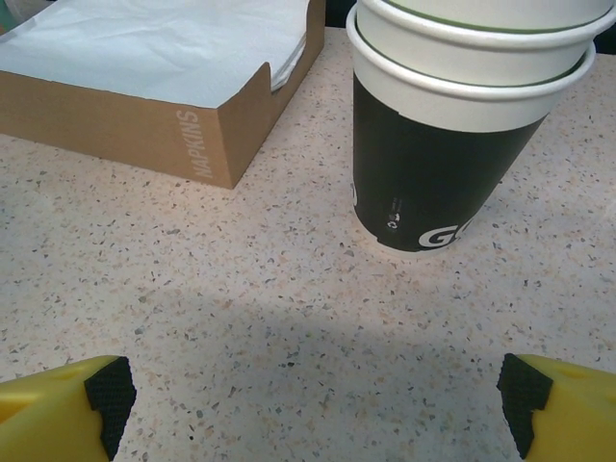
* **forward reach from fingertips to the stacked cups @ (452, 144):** 69 millimetres.
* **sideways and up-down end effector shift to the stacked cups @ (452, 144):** Right: 50 millimetres, up: 41 millimetres.
